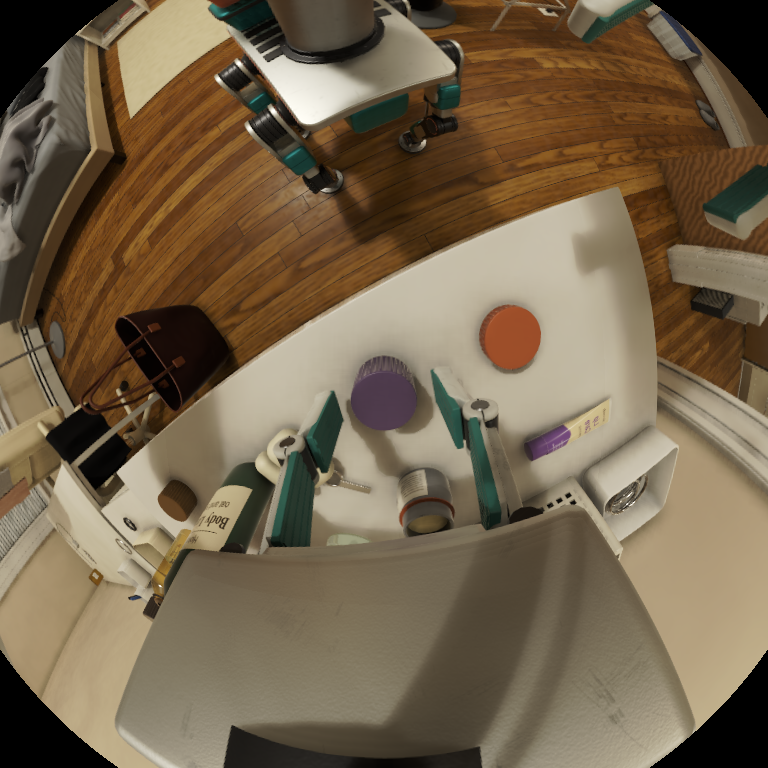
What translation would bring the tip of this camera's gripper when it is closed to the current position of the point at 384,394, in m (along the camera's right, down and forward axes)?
(-0.001, -0.008, 0.006)

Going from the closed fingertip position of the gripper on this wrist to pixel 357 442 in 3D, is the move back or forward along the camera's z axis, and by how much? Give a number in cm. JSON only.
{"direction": "forward", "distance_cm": 6.0}

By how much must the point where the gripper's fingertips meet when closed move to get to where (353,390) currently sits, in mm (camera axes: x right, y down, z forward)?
(-20, -10, 5)

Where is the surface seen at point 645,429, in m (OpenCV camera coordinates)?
(0.305, 0.053, 0.225)

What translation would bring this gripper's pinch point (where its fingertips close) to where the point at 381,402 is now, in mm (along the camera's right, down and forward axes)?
(-3, -3, 8)

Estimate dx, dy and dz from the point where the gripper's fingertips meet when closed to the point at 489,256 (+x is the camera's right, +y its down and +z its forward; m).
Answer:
(0.073, -0.104, 0.003)

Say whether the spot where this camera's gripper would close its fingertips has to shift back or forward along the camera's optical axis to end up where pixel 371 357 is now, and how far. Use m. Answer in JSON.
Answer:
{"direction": "forward", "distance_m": 0.032}

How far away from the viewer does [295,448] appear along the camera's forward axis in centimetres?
12.5

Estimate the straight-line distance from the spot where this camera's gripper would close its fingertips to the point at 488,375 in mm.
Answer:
90

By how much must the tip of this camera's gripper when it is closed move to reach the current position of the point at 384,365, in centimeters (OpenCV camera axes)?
(-0.1, -2.7, 1.1)

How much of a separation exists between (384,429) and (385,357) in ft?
0.168

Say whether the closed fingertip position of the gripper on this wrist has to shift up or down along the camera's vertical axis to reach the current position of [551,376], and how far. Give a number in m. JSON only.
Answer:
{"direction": "up", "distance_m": 0.021}

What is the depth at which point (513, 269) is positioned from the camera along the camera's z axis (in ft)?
0.581

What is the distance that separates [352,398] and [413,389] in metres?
0.039

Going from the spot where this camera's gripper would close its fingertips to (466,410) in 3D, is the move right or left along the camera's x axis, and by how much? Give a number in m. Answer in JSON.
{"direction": "right", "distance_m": 0.036}

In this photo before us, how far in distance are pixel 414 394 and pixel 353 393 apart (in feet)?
0.127

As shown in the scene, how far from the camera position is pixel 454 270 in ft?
0.588

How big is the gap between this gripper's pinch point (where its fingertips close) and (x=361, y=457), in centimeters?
8.5

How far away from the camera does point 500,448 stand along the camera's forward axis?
0.102 meters

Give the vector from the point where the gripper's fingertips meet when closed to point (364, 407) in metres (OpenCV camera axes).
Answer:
(-0.014, 0.001, 0.009)
